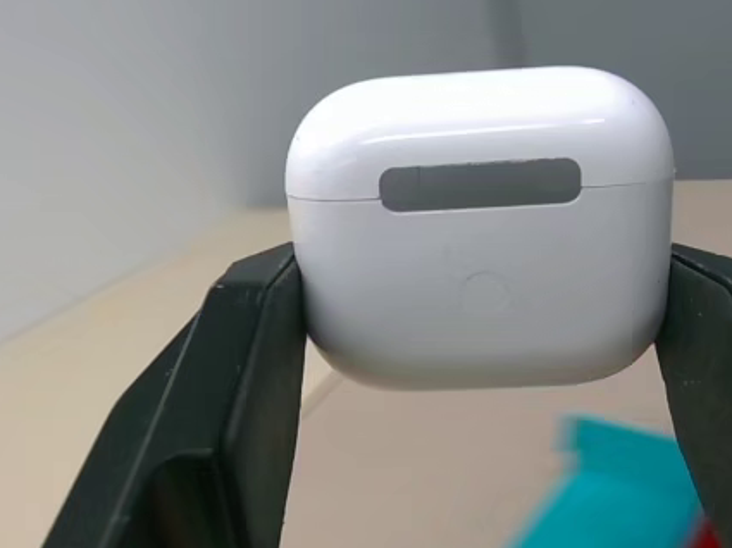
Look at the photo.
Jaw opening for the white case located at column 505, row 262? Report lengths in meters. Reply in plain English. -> 0.047 m
